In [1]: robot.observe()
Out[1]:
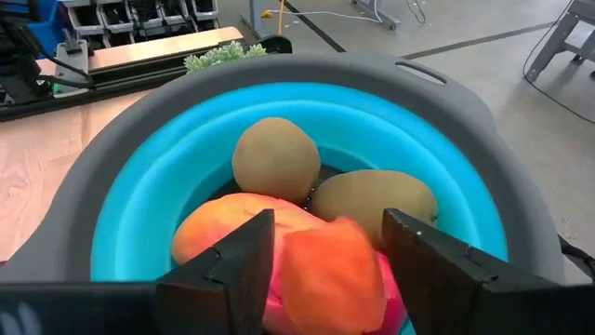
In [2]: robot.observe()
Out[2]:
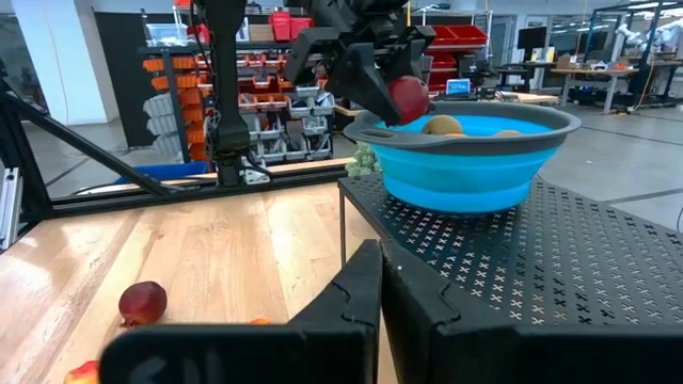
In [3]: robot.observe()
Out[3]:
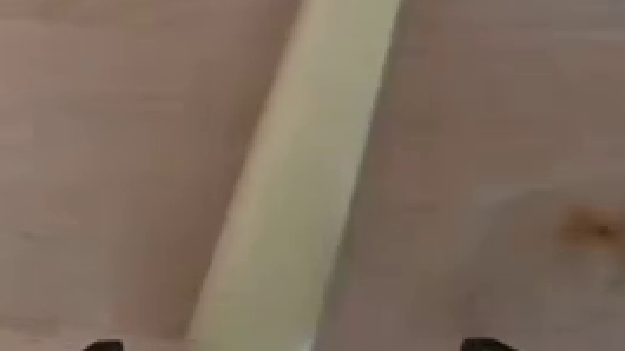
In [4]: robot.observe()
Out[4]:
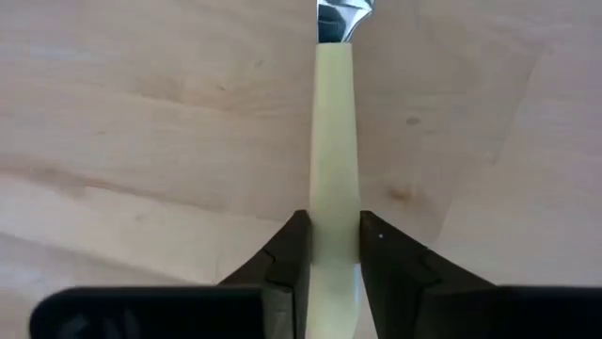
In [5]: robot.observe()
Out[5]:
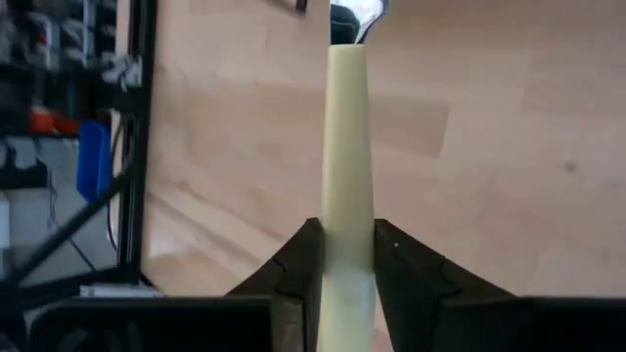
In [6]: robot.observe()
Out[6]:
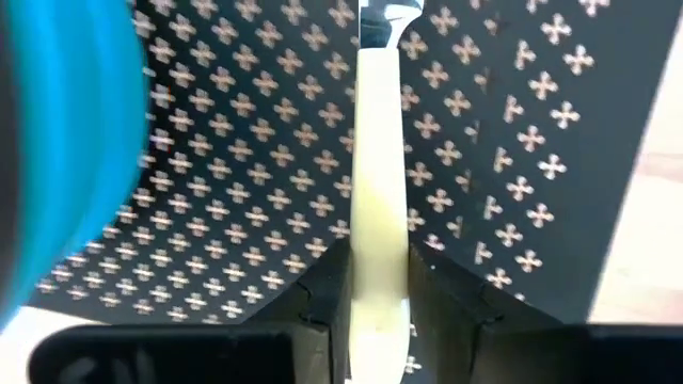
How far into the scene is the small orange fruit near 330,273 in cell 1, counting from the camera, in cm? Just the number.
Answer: 9.7
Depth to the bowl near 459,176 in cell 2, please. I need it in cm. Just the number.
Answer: 27.4
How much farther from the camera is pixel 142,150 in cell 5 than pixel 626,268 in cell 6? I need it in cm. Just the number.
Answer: 39.3
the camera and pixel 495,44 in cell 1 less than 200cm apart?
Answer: nope
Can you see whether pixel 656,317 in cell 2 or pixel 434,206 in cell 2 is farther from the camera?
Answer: pixel 434,206 in cell 2
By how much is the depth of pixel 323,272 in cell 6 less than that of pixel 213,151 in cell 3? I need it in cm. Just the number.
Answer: 3.4
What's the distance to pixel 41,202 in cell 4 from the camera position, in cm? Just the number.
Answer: 15.7
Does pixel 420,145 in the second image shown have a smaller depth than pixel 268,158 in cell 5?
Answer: yep
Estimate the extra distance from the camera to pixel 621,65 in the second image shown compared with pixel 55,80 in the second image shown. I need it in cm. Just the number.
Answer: 92.4
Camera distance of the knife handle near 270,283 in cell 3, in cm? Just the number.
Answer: 10.9
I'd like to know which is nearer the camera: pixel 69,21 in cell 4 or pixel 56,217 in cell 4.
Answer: pixel 69,21 in cell 4
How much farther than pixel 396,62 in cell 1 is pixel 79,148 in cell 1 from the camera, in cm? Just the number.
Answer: 24.2
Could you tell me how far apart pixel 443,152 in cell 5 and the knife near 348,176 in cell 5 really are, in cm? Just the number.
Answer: 21.0
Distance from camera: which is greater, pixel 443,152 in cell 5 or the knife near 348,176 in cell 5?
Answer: pixel 443,152 in cell 5
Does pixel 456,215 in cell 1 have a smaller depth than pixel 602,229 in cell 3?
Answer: nope
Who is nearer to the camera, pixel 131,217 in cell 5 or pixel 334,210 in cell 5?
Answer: pixel 334,210 in cell 5
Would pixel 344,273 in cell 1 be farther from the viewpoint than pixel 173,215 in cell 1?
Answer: nope
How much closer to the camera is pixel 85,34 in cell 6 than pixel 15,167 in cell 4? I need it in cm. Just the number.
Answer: 6.5
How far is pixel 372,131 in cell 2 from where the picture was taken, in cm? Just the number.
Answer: 28.0
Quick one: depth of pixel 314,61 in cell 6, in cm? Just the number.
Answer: 11.6
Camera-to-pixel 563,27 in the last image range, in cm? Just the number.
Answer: 10.1
